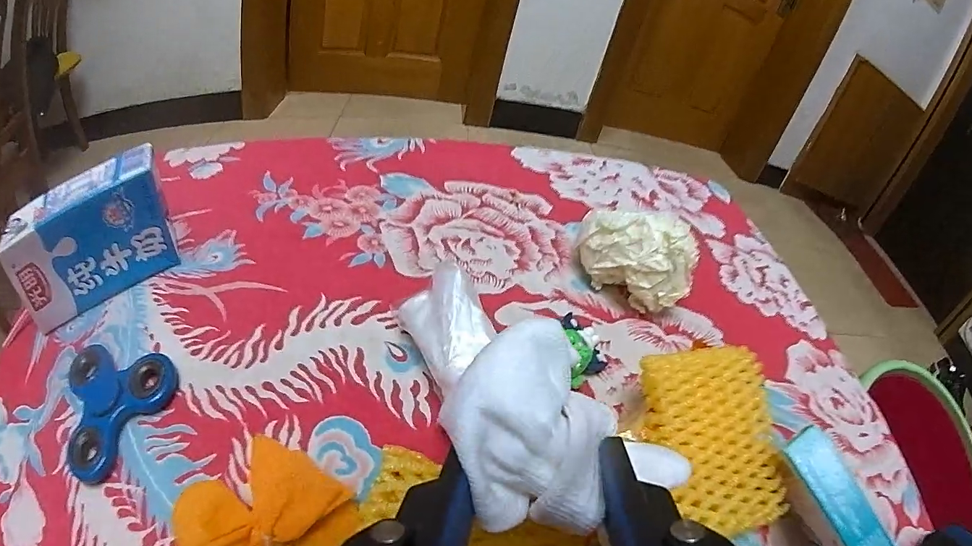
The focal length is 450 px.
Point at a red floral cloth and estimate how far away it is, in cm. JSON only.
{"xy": [302, 239], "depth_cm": 22.0}
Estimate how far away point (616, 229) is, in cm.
22.7
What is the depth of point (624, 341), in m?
0.229
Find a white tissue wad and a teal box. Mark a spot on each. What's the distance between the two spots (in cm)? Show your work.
White tissue wad: at (643, 252), depth ≈ 22.1 cm
Teal box: at (824, 496), depth ≈ 14.3 cm
Gap in the image plane ≈ 12.2 cm
Depth gap = 22.1 - 14.3 = 7.8 cm
Total distance = √(gap in the image plane² + depth gap²) = √(12.2² + 7.8²) = 14.5 cm
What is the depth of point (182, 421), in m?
0.138
